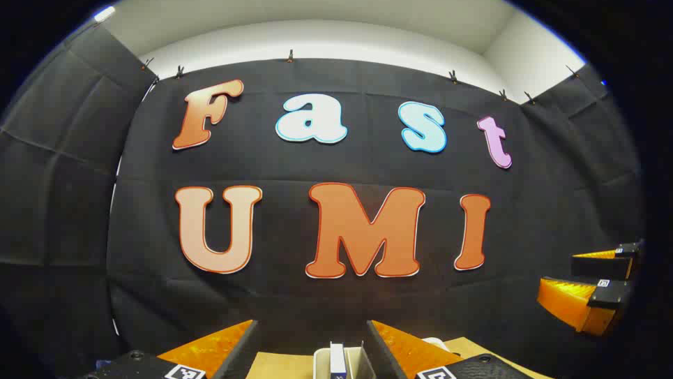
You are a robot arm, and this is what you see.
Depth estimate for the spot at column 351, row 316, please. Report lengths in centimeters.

By my estimate, the spot at column 351, row 316 is 62.2 centimeters from the camera.

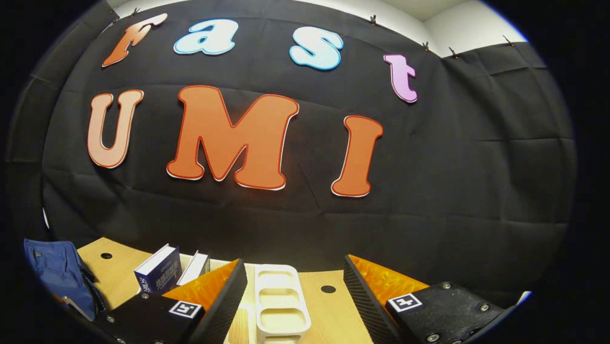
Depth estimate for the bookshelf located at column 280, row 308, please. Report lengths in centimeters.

By my estimate, the bookshelf located at column 280, row 308 is 27.6 centimeters from the camera.

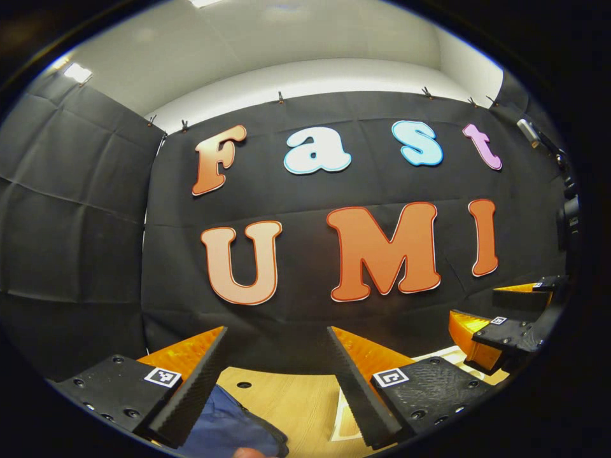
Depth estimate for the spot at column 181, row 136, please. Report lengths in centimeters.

By my estimate, the spot at column 181, row 136 is 84.5 centimeters from the camera.

